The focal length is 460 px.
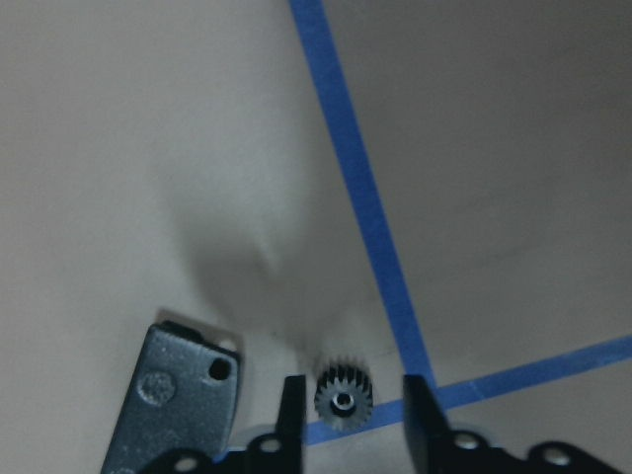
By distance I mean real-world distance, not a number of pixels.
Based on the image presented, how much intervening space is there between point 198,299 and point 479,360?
11.0 centimetres

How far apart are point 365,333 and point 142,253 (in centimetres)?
8.8

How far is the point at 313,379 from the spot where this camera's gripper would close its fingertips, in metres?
0.024

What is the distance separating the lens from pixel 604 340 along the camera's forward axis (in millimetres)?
174

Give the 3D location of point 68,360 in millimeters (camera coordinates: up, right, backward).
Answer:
(-48, -98, -179)

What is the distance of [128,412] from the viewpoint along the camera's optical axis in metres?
0.172

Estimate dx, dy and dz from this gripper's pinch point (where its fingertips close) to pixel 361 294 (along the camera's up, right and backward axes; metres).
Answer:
(0.037, 0.004, -0.010)

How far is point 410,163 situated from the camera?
15.9 cm

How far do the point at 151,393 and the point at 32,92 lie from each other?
11.4 centimetres

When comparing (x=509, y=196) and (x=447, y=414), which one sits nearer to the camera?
(x=509, y=196)

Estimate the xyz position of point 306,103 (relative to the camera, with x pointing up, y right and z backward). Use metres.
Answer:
(0.046, -0.004, -0.155)

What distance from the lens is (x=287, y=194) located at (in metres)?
0.162

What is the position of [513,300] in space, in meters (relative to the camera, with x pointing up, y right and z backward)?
(-0.023, 0.072, -0.171)

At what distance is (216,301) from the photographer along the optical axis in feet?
0.565

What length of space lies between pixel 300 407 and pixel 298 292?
46 mm

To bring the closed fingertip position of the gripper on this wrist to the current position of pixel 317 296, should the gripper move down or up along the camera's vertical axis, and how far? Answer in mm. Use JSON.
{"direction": "up", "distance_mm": 36}

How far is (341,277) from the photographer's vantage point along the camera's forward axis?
169 mm

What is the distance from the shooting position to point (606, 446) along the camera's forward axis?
0.185m

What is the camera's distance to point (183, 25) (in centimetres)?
14.9

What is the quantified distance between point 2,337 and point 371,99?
0.166 m

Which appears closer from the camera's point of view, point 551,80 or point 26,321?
point 551,80

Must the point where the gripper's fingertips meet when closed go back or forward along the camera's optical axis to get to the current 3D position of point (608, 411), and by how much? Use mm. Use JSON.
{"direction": "forward", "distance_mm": 21}

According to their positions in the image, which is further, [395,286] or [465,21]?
[395,286]

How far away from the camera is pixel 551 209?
162 mm

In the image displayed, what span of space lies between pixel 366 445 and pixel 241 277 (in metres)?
0.086
